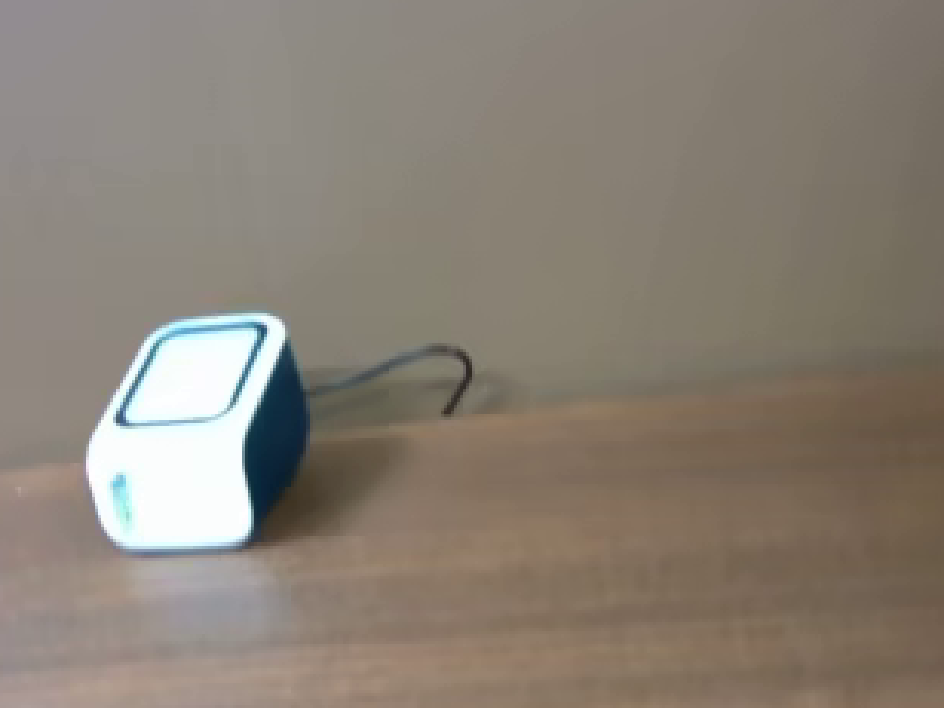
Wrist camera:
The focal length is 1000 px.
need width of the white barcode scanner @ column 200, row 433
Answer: 4.4 inches
